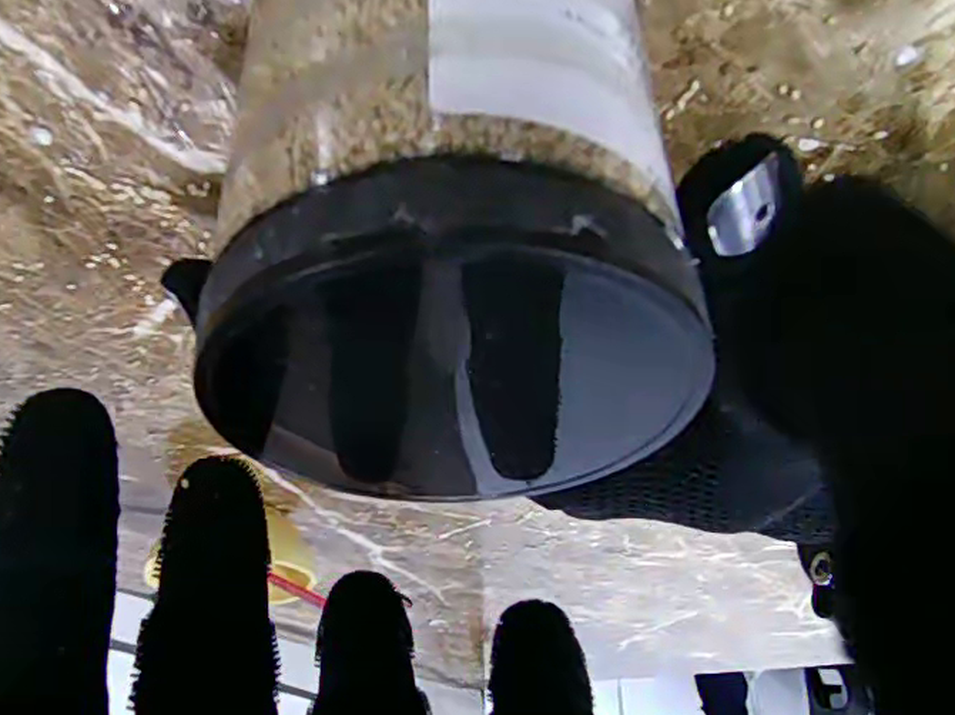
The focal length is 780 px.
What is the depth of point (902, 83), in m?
0.178
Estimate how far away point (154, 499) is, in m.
0.433
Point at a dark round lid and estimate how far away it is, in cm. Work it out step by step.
Position in the image: (453, 328)
Opposite edges: (198, 329), (709, 329)
Size in pixels = 709 - 198 = 511 px
Physical size ~ 6.0 cm
Distance = focal length * physical size / size in pixels = 780 * 6.0 / 511 = 9.2 cm
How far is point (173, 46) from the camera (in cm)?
17.7
